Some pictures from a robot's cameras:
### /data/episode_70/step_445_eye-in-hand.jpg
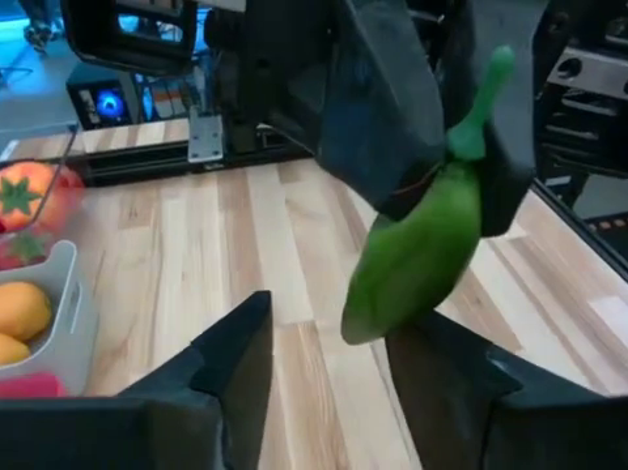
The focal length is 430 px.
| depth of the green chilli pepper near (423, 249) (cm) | 6.9 |
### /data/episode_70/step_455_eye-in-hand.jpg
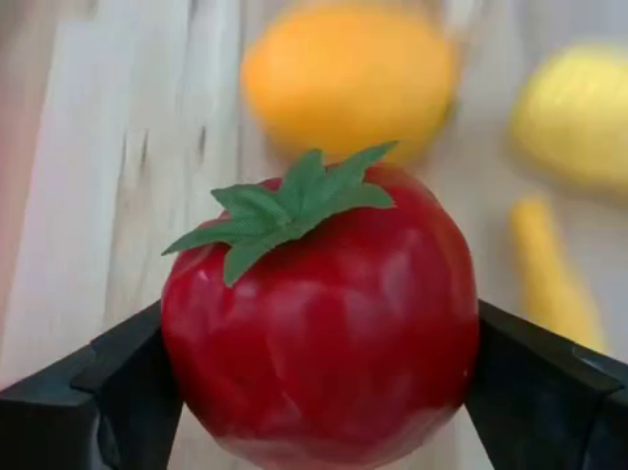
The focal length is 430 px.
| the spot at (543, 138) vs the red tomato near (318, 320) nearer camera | red tomato near (318, 320) |
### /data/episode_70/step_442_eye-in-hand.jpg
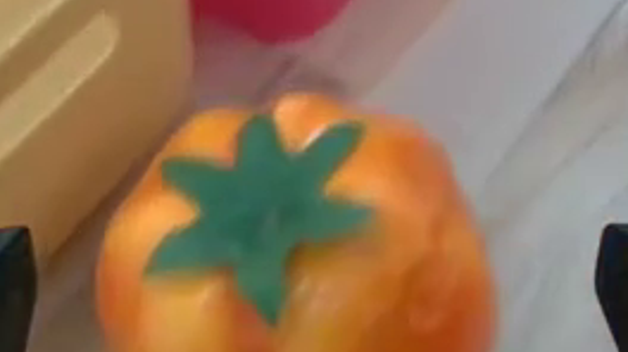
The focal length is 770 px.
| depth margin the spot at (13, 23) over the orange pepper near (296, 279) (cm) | 12.6 |
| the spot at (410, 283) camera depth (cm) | 13.7 |
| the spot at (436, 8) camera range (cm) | 25.0 |
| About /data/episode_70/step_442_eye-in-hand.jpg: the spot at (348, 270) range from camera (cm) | 13.4 |
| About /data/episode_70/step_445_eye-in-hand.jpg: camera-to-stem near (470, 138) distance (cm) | 6.8 |
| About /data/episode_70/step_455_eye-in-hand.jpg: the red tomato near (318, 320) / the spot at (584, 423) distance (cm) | 4.2 |
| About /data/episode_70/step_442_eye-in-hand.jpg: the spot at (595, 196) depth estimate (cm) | 20.8 |
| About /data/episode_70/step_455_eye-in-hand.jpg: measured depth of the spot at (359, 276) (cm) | 6.8 |
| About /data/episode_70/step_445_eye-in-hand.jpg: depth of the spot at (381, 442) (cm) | 32.6 |
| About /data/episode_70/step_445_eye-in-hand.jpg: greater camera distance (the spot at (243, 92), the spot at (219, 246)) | spot at (219, 246) |
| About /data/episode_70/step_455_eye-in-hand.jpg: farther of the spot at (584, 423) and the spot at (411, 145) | spot at (411, 145) |
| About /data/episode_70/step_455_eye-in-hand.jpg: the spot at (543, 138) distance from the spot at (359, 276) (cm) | 11.2 |
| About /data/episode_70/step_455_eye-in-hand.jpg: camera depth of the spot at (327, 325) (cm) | 6.6 |
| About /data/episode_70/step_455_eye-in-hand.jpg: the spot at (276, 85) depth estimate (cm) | 13.6 |
